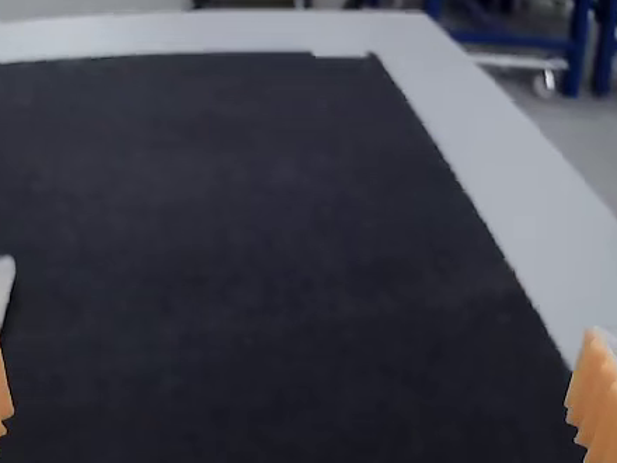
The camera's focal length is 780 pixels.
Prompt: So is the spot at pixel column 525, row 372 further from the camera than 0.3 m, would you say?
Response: Yes.

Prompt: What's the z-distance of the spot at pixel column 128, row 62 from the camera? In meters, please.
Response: 0.864 m, roughly.

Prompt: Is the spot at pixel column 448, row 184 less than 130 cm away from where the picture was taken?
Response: Yes.

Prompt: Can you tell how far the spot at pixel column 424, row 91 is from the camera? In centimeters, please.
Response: Somewhere near 82.5 cm.

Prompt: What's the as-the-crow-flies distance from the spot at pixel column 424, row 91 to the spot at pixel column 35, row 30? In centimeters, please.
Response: Approximately 55.3 cm.

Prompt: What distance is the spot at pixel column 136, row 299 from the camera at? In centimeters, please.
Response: I'd estimate 46.2 cm.

